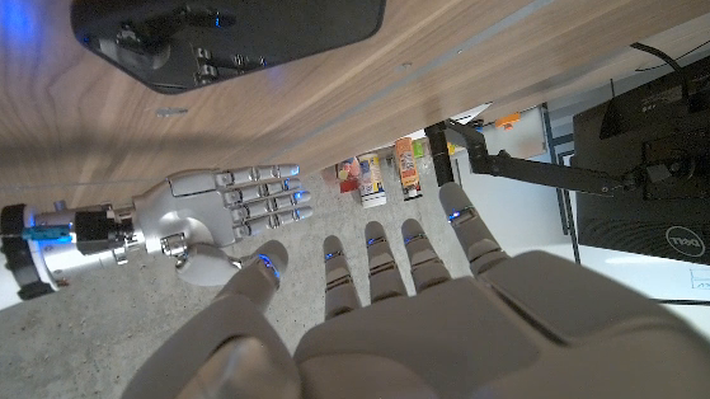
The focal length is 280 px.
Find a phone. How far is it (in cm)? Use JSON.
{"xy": [230, 31], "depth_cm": 17.3}
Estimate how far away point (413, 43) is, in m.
0.251
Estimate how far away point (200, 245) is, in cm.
30.9
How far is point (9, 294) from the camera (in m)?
0.254
